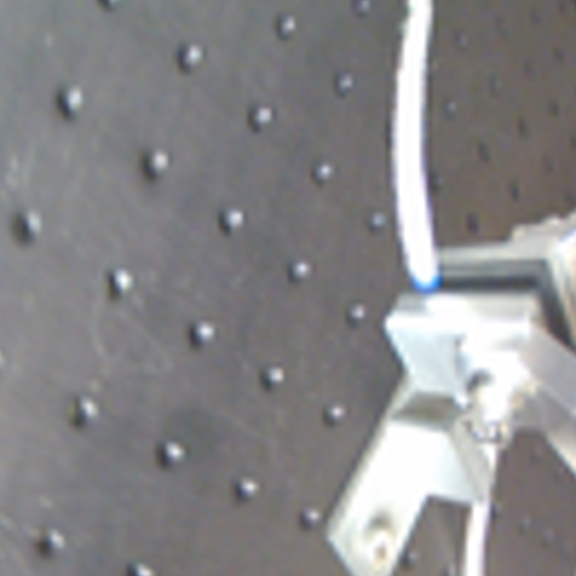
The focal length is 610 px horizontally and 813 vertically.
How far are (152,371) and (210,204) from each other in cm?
3.7

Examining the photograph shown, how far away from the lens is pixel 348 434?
0.189 m

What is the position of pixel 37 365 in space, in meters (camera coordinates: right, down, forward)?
(-0.058, 0.013, 0.133)

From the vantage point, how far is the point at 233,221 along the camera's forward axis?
16.7 cm

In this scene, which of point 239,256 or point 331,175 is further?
point 331,175

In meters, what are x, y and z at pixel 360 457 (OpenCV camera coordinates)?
(0.023, 0.041, 0.191)

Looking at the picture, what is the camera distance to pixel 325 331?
184mm

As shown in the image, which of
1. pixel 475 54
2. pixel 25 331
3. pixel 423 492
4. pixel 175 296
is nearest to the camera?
pixel 25 331

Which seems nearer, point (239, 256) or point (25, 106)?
point (25, 106)

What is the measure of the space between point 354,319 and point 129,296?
0.077 meters

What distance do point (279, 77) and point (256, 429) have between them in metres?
0.077

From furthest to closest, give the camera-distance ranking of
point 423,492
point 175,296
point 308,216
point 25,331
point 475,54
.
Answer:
point 475,54 → point 423,492 → point 308,216 → point 175,296 → point 25,331

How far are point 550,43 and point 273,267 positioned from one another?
19.2 centimetres

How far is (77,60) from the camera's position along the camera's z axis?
0.140m

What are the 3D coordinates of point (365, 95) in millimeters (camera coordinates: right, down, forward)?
(26, -48, 198)

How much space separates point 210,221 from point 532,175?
0.167m

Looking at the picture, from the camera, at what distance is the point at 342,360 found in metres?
0.188

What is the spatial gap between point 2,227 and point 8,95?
23 mm

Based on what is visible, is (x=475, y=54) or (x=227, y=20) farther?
(x=475, y=54)

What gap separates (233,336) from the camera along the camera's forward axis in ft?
0.540

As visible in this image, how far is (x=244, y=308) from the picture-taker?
0.167 m

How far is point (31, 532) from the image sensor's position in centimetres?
13.0

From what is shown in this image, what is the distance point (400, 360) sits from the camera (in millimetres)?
203
